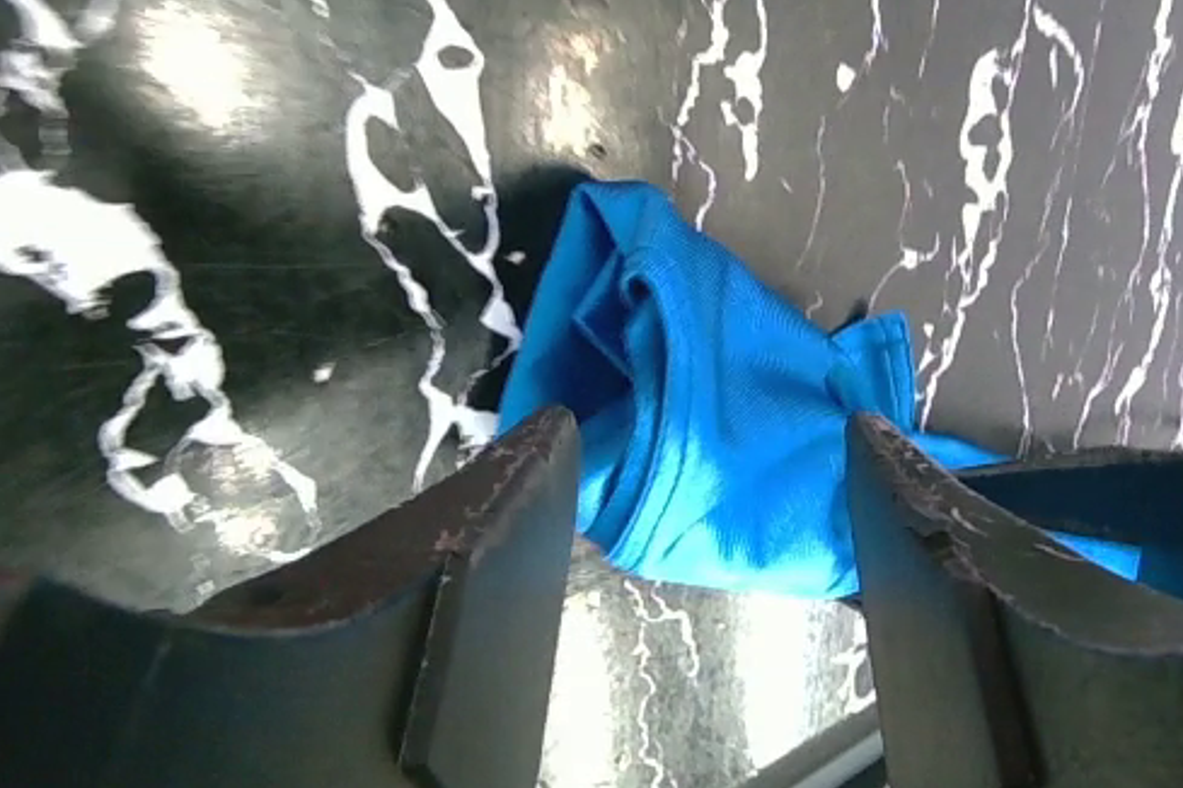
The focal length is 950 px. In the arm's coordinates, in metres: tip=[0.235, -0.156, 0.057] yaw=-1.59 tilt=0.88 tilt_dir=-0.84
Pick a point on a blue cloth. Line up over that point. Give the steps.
Blue cloth: at (712, 397)
Spot straight below the gripper: (642, 392)
Offset right in the image ≈ 0.018 m
Offset up in the image ≈ -0.008 m
Image right, in the arm's axes = (cos(yaw), sin(yaw)) = (cos(-1.59), sin(-1.59)) = (-0.019, -1.000)
Image up, in the arm's axes = (-sin(yaw), cos(yaw)) = (1.000, -0.019)
Move = offset right · image right + offset up · image up = 0.018 · (-0.019, -1.000) + (-0.008) · (1.000, -0.019) = (-0.008, -0.018) m
Target = tip + move = (0.235, -0.156) + (-0.008, -0.018) = (0.227, -0.174) m
Distance to move = √((-0.008)² + (-0.018)²) = 0.01970 m
Lined up already (within 0.02 m)? 0.01970 < 0.02, so yes
